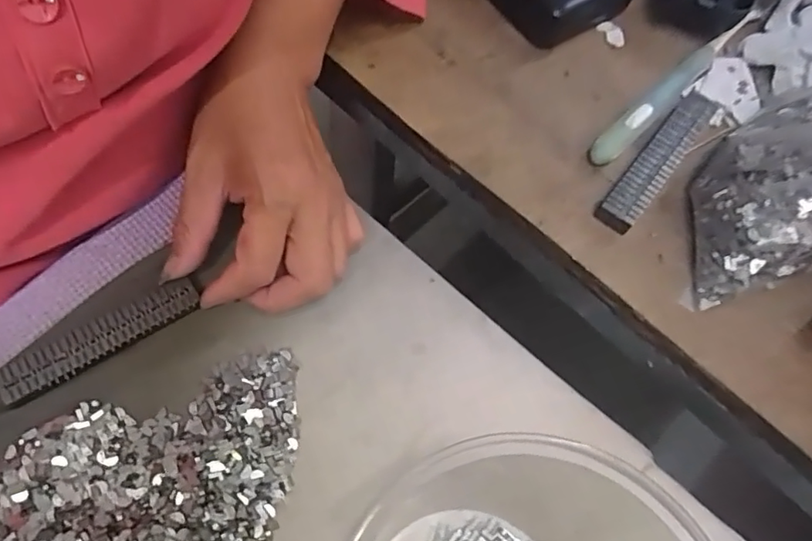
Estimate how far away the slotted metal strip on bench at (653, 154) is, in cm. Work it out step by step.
Endpoints: (713, 102), (601, 223)
Actual size: about 8.7 cm
Apparent size = sqrt((713 - 601)^2 + (223 - 102)^2) = 165 px
Focal length: about 560 px
Distance = focal length * actual size / apparent size = 560 * 8.7 / 165 = 29.5 cm
